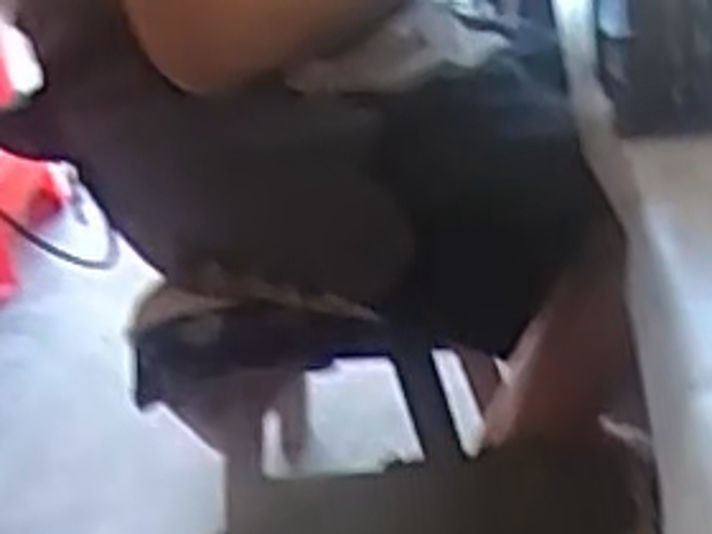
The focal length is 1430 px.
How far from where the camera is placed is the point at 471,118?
109.4 centimetres

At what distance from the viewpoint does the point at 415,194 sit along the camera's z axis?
1.126 m

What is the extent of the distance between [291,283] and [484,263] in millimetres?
156

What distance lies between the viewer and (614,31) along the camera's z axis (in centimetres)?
94.5

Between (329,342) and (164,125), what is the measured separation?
0.208 meters

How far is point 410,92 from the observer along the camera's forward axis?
43.29 inches

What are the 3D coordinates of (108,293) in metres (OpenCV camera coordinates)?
(-0.292, 0.033, 1.767)

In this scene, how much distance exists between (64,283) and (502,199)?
2.709 feet

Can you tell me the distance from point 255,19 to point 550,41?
27.0 cm

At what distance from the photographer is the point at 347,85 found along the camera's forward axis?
1.113 m

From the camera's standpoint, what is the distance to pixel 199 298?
115.4 centimetres

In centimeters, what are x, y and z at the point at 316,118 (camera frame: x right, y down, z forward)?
(-2.7, -10.9, 107.0)

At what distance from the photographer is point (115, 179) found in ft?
3.752

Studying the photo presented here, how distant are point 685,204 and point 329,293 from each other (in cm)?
37.0

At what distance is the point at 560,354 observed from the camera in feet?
4.179

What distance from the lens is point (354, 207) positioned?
1.116 metres

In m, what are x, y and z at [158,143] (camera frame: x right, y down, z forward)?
(-0.140, -0.089, 1.070)
